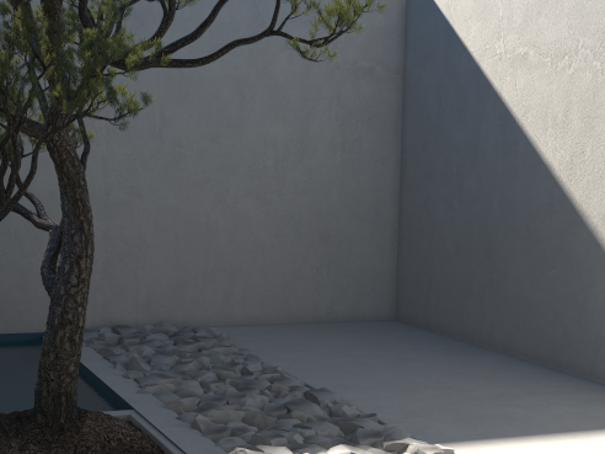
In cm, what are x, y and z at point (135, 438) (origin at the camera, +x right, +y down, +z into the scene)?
(-70, 89, 458)

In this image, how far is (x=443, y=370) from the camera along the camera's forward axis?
6.48 m

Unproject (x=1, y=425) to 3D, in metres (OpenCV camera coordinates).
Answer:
(-1.23, 0.81, 4.42)

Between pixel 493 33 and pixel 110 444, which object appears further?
pixel 493 33

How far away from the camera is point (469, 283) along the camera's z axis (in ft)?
24.7

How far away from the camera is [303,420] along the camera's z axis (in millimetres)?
5085

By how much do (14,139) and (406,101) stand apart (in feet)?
15.8

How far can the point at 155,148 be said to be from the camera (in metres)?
7.61

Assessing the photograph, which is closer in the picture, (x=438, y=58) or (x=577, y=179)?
(x=577, y=179)

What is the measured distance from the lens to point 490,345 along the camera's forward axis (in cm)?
730

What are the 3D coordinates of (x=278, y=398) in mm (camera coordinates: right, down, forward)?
(-123, 874, 5576)

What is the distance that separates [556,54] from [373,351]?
2189 millimetres

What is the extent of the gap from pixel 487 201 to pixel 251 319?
6.40 ft

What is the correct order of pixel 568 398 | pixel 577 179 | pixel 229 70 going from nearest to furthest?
pixel 568 398, pixel 577 179, pixel 229 70

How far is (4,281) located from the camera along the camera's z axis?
23.8 feet

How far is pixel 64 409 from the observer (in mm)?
4455

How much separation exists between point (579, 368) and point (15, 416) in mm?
3395

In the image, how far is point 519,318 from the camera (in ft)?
22.9

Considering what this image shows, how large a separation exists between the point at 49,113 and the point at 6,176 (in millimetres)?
2964

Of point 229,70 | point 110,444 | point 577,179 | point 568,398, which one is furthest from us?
point 229,70

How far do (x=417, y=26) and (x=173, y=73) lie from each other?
190 cm

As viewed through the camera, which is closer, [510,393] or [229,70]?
[510,393]

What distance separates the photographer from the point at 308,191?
26.6ft
